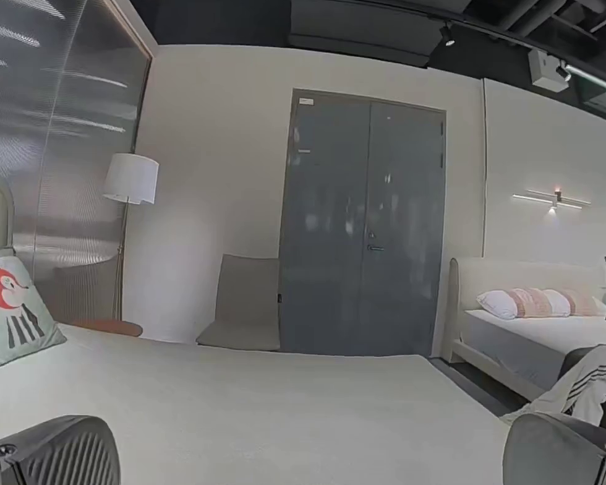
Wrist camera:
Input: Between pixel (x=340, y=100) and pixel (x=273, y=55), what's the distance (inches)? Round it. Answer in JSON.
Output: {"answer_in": 30}
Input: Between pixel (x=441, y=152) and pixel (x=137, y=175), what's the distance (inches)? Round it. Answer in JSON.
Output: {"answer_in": 102}
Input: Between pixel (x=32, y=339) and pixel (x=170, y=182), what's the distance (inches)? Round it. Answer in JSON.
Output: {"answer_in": 83}
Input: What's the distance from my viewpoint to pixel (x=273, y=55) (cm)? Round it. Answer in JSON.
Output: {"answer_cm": 295}
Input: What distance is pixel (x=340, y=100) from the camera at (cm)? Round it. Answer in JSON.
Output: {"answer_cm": 299}
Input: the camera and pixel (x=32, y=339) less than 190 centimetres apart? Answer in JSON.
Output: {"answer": true}
